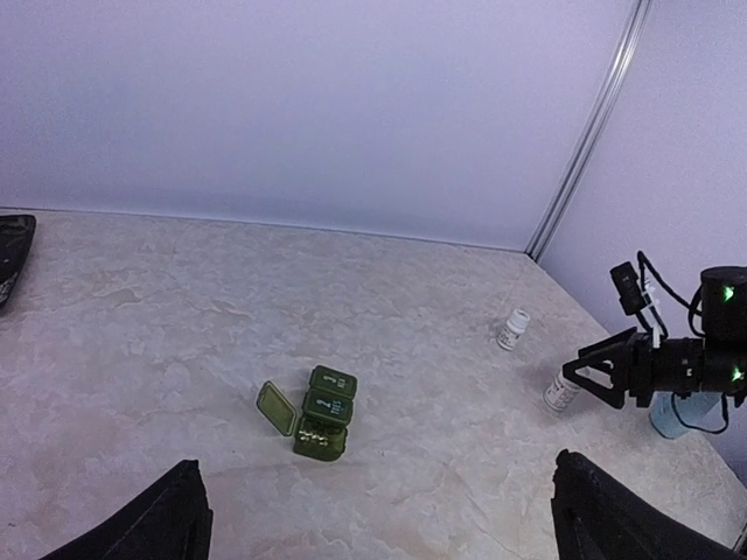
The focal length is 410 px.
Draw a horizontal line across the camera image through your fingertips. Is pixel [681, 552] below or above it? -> Below.
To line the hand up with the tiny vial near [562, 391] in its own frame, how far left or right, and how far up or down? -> 22.2cm right, 22.6cm down.
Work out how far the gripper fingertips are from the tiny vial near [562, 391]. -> 42.1cm.
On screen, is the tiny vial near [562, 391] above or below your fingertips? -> Above.
